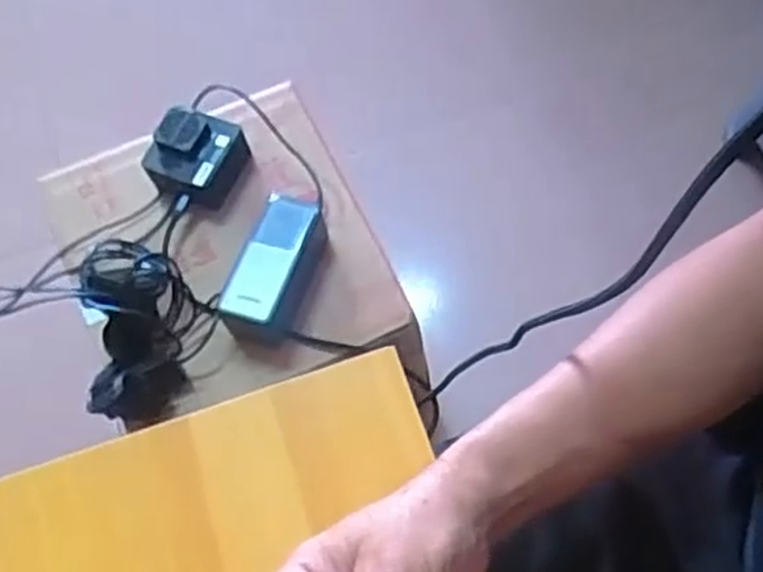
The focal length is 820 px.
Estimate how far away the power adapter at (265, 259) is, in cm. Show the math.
Edges: (303, 200), (247, 337)
True span ≈ 13.7 cm
Span in the image = √((303 − 247)² + (337 − 200)²) = 148 px
Depth = focal length × true span ÷ span in the image = 820 × 13.7 ÷ 148 = 75.9 cm
